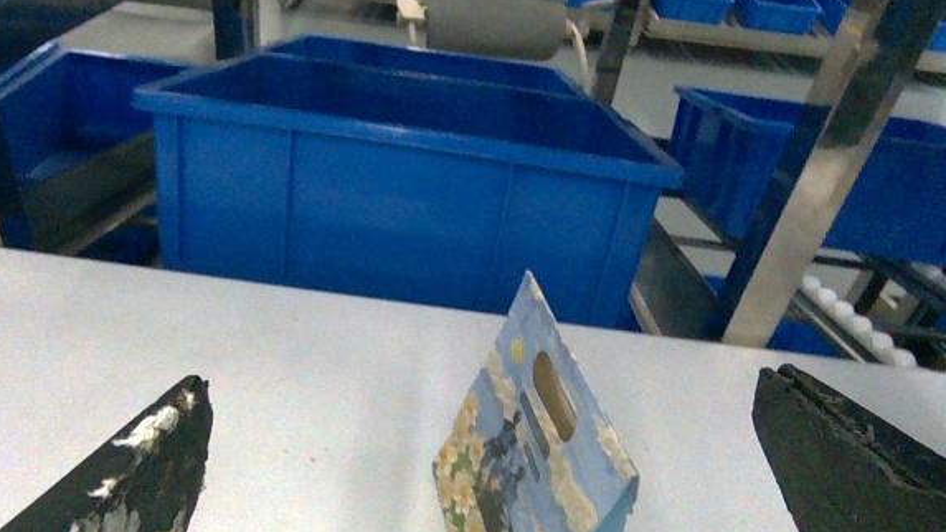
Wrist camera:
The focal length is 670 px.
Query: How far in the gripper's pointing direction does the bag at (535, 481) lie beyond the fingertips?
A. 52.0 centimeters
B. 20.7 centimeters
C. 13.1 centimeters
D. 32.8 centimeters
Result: C
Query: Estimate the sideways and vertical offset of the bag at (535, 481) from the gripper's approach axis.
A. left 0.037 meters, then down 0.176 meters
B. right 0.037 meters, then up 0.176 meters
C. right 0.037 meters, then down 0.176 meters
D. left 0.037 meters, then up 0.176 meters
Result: C
